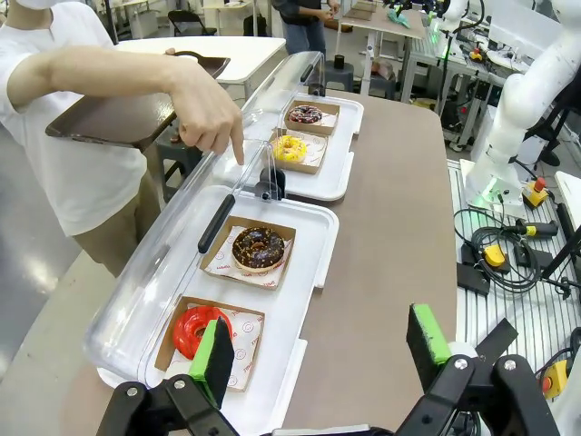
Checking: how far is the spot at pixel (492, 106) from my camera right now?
approx. 2029 millimeters
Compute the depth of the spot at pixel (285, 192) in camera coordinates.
approx. 672 millimeters
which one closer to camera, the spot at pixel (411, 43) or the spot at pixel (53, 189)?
the spot at pixel (53, 189)
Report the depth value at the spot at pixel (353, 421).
approx. 414 millimeters
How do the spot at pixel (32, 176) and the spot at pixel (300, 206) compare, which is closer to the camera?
the spot at pixel (300, 206)
